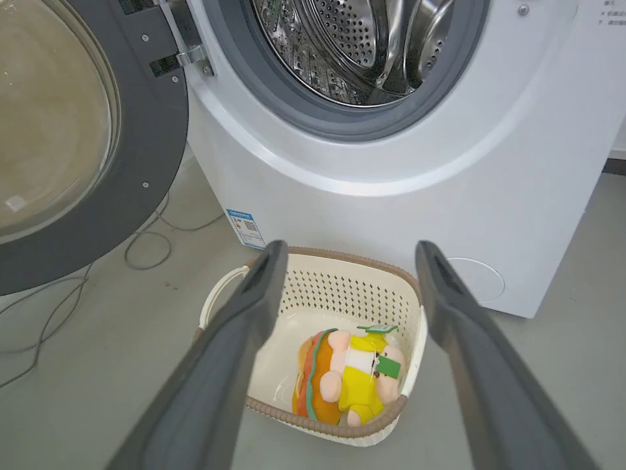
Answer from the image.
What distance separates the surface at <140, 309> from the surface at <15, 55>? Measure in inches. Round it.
It's about 21 in.
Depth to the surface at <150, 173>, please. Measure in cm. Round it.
It's roughly 48 cm from the lens.
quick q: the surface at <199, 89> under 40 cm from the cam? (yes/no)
no
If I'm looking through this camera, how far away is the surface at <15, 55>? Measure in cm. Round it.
Depth: 34 cm.
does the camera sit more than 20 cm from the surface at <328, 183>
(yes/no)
yes
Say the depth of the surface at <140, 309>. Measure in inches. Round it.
The depth is 29 in.
